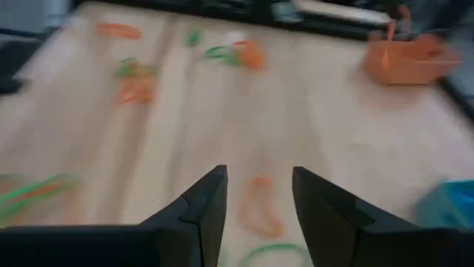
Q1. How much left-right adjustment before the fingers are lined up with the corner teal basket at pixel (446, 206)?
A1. 20.1 cm to the right.

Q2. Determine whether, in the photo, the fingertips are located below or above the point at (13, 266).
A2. Above.

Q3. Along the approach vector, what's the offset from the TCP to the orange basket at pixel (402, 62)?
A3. 33.4 cm.

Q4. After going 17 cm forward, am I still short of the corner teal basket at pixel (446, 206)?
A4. No.

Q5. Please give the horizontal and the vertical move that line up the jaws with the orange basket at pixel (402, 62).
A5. 27.2 cm to the right, then 2.7 cm up.

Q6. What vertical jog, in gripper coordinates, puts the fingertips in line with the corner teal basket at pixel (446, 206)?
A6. 9.8 cm down.

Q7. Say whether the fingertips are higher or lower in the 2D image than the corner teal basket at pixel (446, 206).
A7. Higher.

